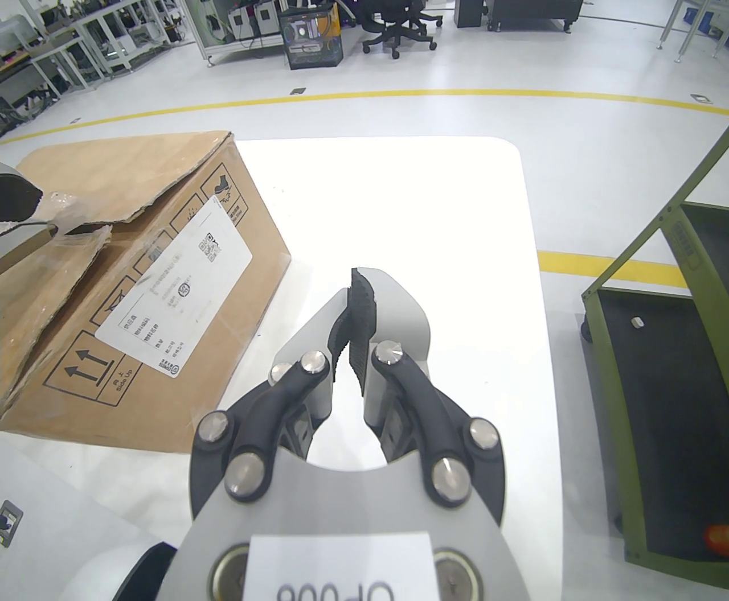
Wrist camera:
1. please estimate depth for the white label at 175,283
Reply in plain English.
Approximately 20.1 cm.
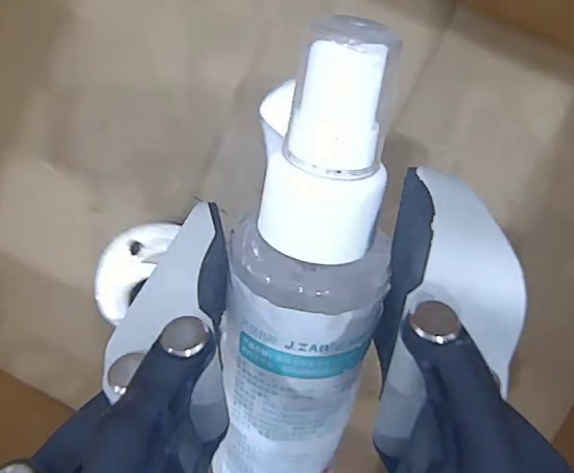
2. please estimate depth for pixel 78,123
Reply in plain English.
Approximately 21.2 cm.
